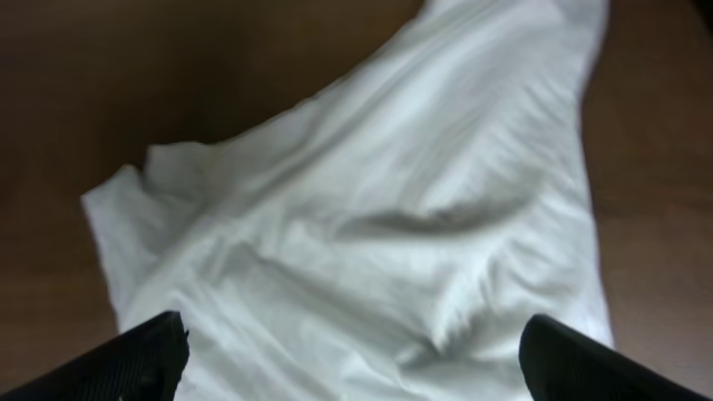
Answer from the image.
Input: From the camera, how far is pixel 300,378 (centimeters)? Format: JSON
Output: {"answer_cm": 29.2}
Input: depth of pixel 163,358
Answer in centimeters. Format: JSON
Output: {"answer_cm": 8.3}
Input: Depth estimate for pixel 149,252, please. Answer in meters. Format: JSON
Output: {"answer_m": 0.341}
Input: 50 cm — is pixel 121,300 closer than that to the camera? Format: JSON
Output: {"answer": true}
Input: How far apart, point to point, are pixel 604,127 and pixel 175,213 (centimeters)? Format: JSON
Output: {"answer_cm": 36.9}
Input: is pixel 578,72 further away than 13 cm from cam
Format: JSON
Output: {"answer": true}
